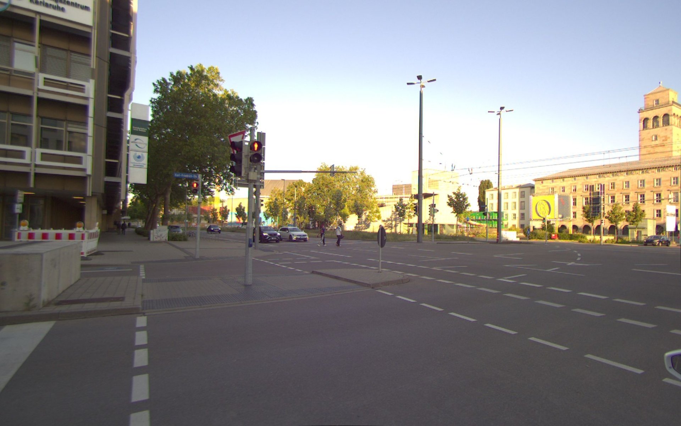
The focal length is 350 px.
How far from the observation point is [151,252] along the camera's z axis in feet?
52.6

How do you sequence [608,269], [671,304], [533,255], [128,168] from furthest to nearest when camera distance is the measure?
[128,168] > [533,255] > [608,269] > [671,304]

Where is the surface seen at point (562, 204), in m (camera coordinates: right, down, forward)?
(41.90, -1.99, 66.85)

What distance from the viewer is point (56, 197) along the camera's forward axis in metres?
28.5

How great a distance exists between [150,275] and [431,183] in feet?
226

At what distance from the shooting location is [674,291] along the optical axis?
786cm

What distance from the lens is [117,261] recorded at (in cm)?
1301

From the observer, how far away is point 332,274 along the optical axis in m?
9.37

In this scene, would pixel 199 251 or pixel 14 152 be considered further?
pixel 14 152

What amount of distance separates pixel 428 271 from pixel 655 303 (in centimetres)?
508

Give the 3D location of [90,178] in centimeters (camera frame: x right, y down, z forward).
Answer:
(-1538, -217, 2130)

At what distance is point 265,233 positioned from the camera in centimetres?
3332

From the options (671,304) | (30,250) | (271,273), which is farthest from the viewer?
(271,273)

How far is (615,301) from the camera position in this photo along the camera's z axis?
6.77 metres

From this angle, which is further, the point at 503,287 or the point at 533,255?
the point at 533,255

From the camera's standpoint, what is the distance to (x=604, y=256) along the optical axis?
16285 millimetres

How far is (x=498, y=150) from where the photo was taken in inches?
1556

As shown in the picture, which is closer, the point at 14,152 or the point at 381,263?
the point at 381,263

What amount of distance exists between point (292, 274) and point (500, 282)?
5.35 m

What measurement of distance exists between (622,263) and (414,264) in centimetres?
809

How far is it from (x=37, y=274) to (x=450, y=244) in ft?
74.8

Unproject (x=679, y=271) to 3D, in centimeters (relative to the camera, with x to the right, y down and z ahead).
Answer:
(1086, 173, 1126)

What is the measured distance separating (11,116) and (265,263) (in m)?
18.5
